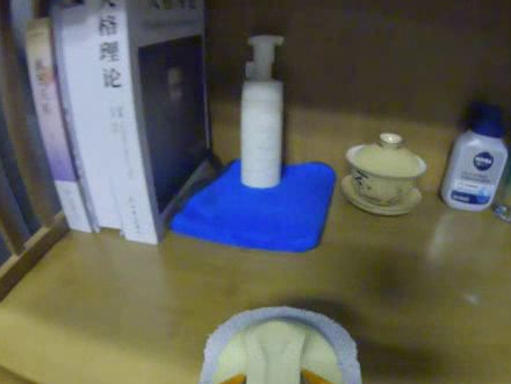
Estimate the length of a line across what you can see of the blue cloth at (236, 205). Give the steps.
True span ≈ 13.7 cm
Edge pixels: (185, 204), (328, 208)
Apparent span = √((328 − 185)² + (208 − 204)²) = 143 px
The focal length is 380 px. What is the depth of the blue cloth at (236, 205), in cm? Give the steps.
Distance from the camera = focal length × true span ÷ apparent span = 380 × 13.7 ÷ 143 = 36.4 cm
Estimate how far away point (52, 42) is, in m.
0.219
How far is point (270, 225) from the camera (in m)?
0.334
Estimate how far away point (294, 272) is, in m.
0.306
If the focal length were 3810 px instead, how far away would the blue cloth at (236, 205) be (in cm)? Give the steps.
Distance from the camera = focal length × true span ÷ apparent span = 3810 × 13.7 ÷ 143 = 365.0 cm
